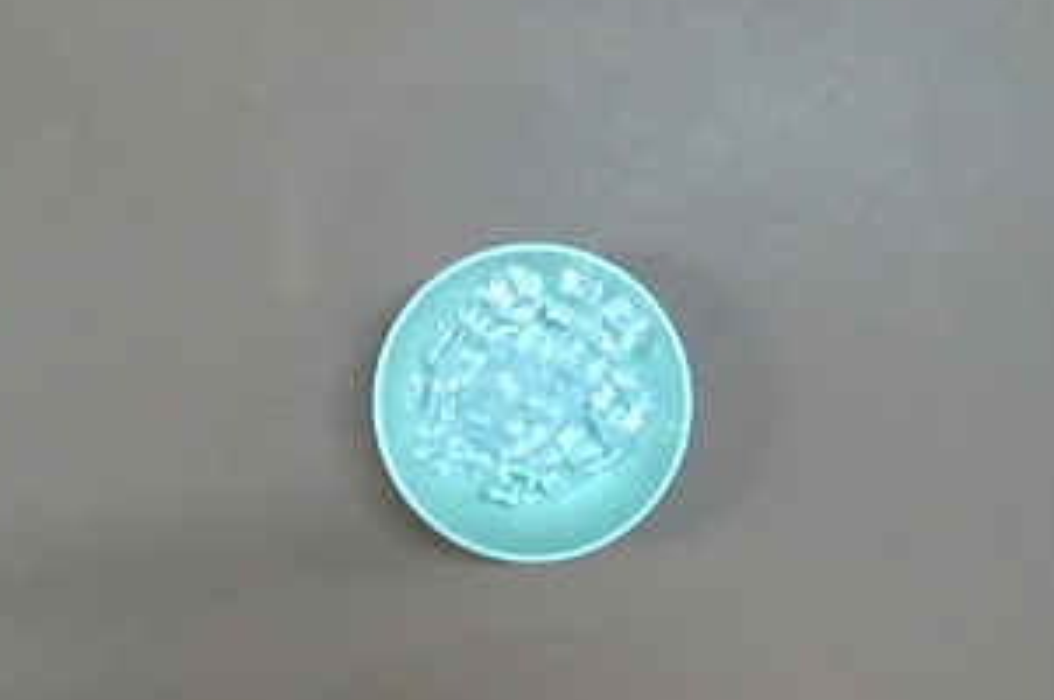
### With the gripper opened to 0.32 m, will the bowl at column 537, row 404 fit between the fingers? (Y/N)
Y

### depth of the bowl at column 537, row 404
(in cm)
Maybe 60.0 cm.

